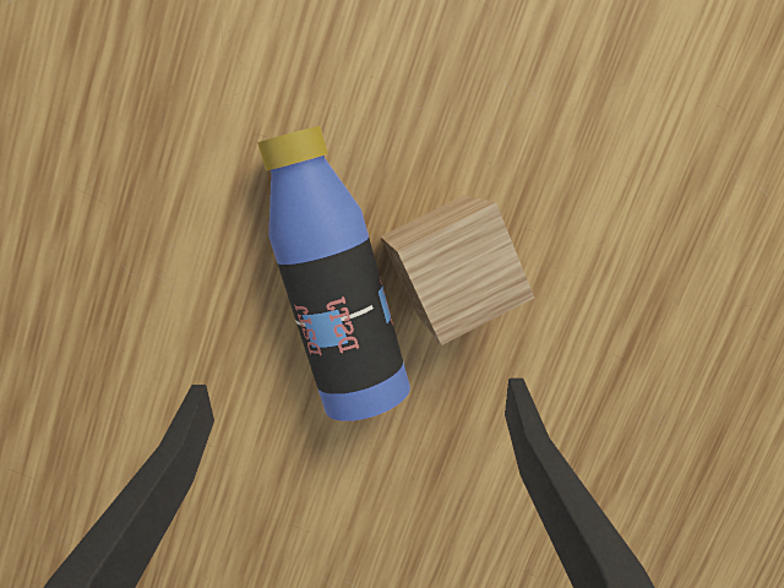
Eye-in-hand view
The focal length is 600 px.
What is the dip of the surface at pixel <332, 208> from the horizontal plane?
32°
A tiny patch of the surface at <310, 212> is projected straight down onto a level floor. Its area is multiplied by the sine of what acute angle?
70°
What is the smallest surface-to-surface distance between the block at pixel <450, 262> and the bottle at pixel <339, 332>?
0.8 cm
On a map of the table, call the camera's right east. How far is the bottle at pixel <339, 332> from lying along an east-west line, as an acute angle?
75°
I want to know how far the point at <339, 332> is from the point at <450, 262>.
6.1 cm
